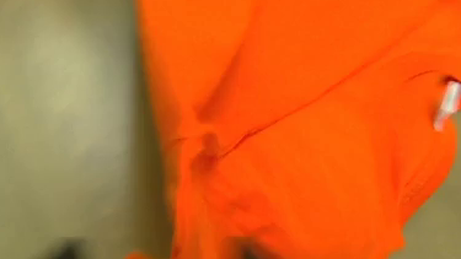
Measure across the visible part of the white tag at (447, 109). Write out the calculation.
True size ≈ 4.4 cm
Endpoints: (440, 130), (458, 81)
Size in the image = √((458 - 440)² + (130 - 81)²) = 52 px
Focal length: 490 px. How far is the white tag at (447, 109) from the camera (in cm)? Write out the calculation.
Depth = focal length × true size / size in the image = 490 × 4.4 / 52 = 41.5 cm
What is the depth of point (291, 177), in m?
0.36
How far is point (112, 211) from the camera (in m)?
0.35
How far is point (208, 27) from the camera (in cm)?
36.1
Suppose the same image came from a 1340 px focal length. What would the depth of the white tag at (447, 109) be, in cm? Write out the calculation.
Depth = focal length × true size / size in the image = 1340 × 4.4 / 52 = 113.4 cm
